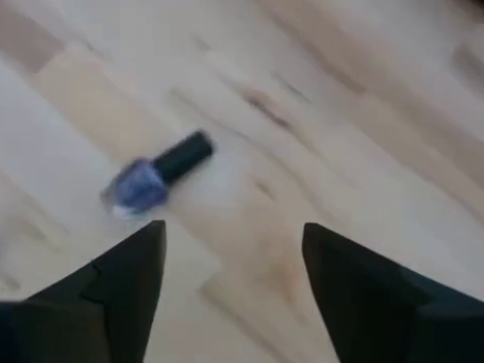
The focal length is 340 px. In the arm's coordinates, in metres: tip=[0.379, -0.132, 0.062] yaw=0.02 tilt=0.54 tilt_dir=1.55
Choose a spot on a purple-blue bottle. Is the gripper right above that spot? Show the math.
Purple-blue bottle: at (152, 177)
Going straight down, the gripper lands at: (219, 237)
Gap right in the picture ≈ -0.035 m
Gap up in the picture ≈ 0.030 m
Picture right, in the arm's axes = (cos(yaw), sin(yaw)) = (cos(0.02), sin(0.02)) = (1.000, 0.020)
Picture up, in the arm's axes = (-sin(yaw), cos(yaw)) = (-0.020, 1.000)
Move = gap right * picture right + gap up * picture up = -0.035 * (1.000, 0.020) + 0.030 * (-0.020, 1.000) = (-0.036, 0.029) m
Target = tip + move = (0.379, -0.132) + (-0.036, 0.029) = (0.343, -0.103) m
Length of the move = sqrt((-0.036)^2 + 0.029^2) = 0.046 m
Lined up (within 0.02 m)? 0.046 >= 0.02, so no
